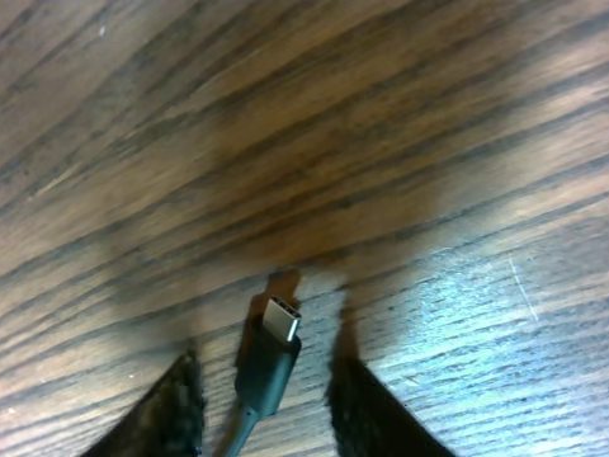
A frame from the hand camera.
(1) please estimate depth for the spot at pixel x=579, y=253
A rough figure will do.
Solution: 8 cm.
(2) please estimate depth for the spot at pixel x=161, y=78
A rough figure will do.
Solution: 7 cm.
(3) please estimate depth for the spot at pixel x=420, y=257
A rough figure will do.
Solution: 8 cm.
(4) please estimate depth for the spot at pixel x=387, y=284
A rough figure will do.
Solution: 9 cm.
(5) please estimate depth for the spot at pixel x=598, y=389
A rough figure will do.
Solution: 10 cm.
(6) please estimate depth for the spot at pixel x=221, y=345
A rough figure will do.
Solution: 10 cm.
